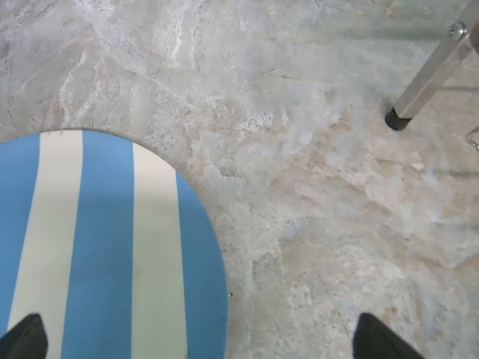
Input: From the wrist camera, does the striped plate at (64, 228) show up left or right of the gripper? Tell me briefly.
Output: Left, no doubt.
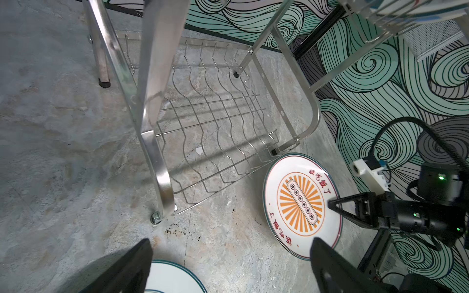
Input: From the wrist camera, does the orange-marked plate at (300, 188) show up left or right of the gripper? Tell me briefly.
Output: Right, no doubt.
